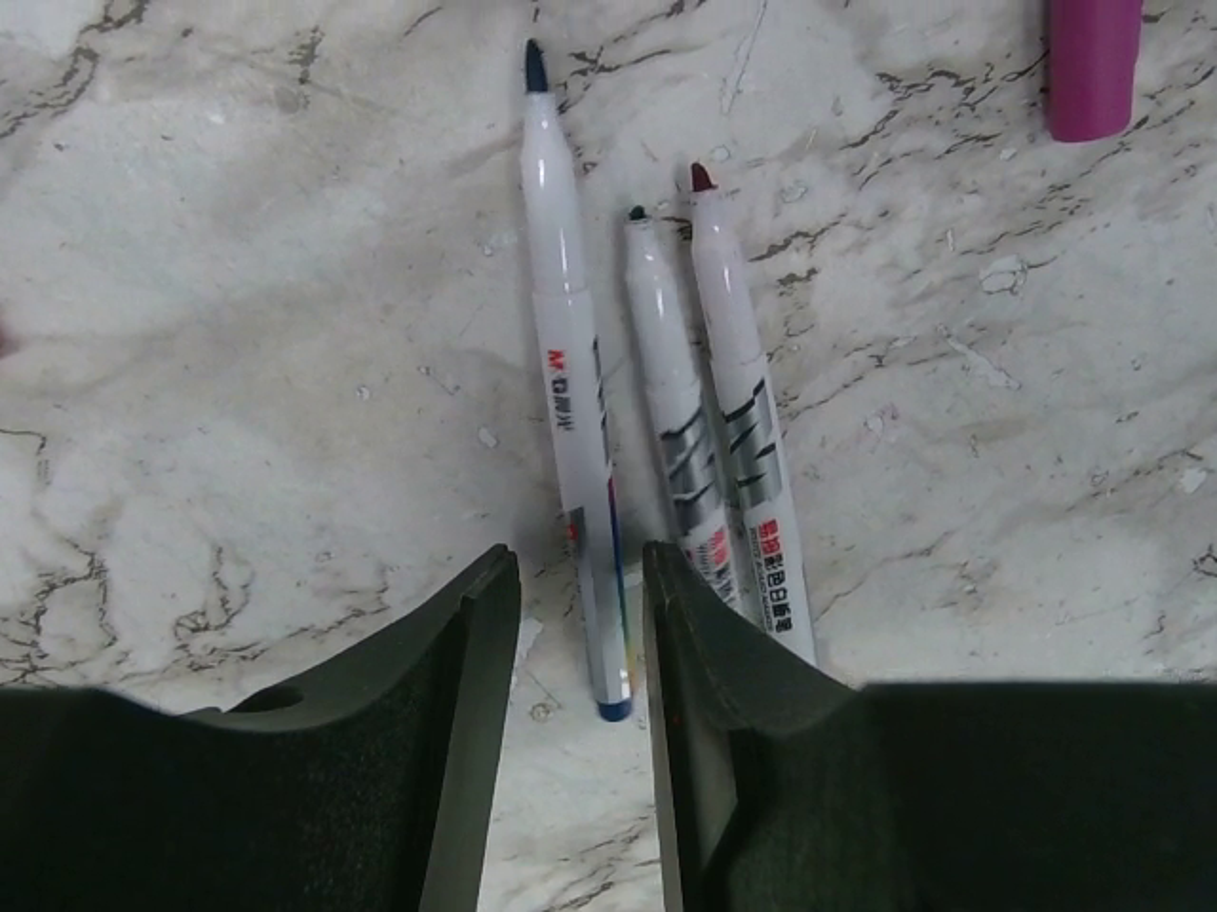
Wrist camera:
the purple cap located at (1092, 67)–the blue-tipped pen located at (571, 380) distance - 9.3 centimeters
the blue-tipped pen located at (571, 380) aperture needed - 1.0 centimeters
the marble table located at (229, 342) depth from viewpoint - 12.7 centimeters
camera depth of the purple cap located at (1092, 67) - 11.0 centimeters
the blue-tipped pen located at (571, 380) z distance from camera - 13.0 centimeters
